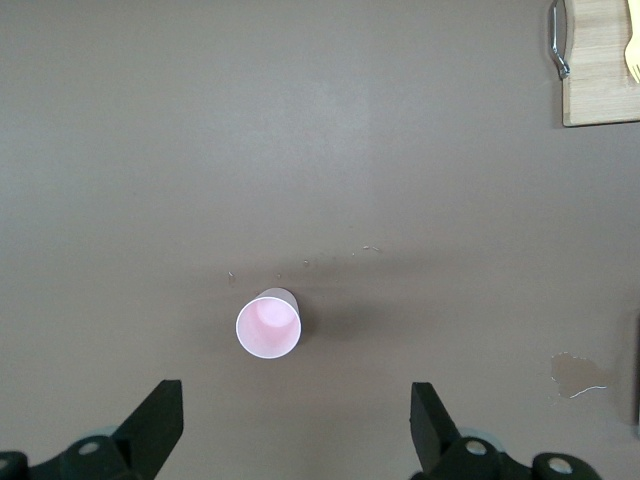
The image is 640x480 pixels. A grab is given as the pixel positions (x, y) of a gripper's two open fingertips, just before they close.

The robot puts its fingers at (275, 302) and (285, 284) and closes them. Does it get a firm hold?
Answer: Yes

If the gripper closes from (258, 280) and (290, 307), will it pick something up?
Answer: No

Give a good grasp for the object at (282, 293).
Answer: [[280, 304], [288, 285]]

